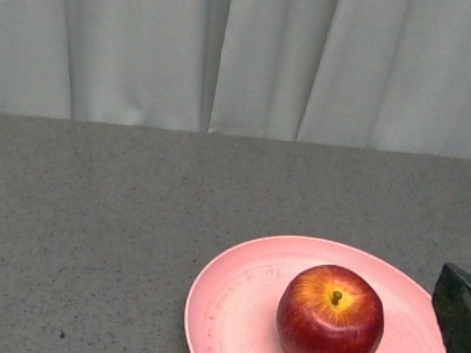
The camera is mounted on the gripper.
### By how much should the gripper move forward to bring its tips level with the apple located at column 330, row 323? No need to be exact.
198 mm

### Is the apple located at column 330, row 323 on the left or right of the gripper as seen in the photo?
Right

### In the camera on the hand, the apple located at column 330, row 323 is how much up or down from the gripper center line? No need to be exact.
Down by 210 mm

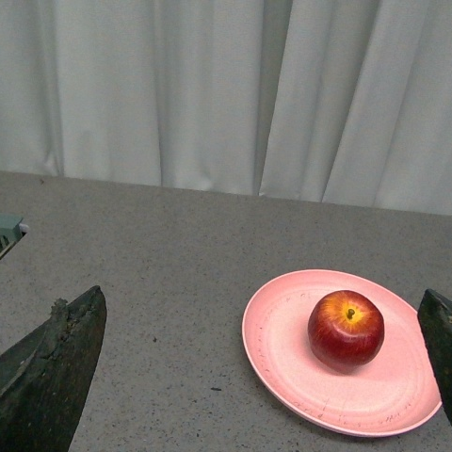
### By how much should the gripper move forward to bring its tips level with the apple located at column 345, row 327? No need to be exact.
202 mm

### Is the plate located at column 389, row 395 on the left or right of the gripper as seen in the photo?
Right

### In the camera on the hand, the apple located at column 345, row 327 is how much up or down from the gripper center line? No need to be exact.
Down by 208 mm

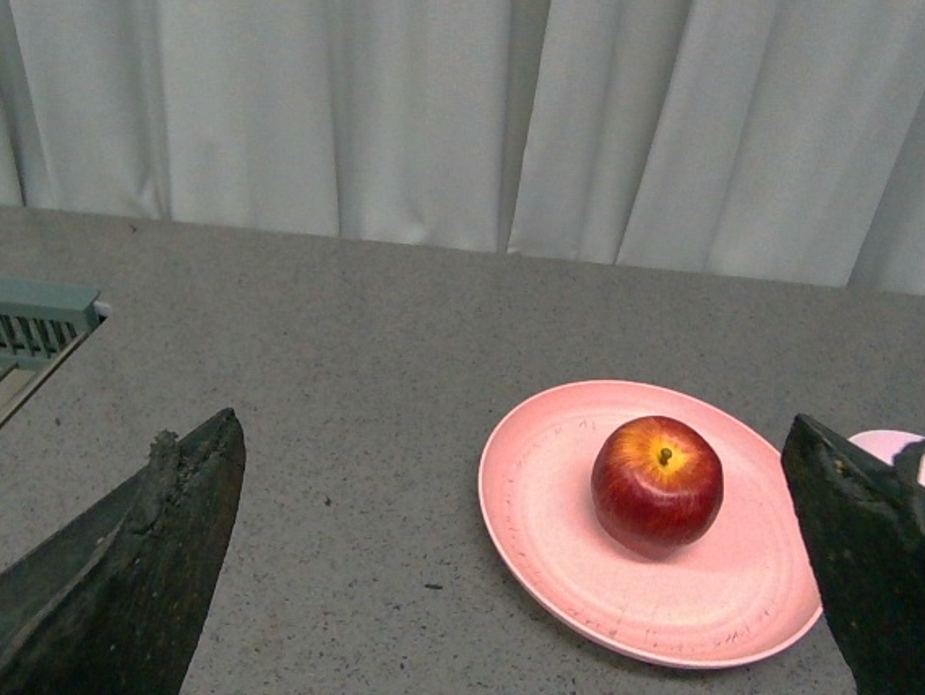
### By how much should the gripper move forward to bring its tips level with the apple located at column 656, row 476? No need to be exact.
204 mm

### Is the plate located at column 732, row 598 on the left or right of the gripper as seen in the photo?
Right

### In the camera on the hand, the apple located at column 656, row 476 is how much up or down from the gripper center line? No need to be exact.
Down by 207 mm

